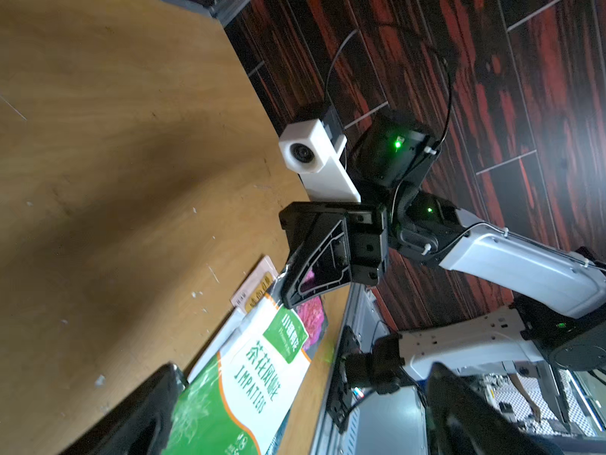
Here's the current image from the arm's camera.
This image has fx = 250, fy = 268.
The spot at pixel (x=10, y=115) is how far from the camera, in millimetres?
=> Approximately 225 millimetres.
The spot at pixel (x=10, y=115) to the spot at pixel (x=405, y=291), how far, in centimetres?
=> Approximately 86.1 centimetres.
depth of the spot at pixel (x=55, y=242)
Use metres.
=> Approximately 0.223 metres.
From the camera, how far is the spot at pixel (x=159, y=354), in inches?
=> Approximately 10.5 inches.
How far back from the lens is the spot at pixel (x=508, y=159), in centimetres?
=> Approximately 56.5 centimetres.
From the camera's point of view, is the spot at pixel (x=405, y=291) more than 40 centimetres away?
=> Yes.
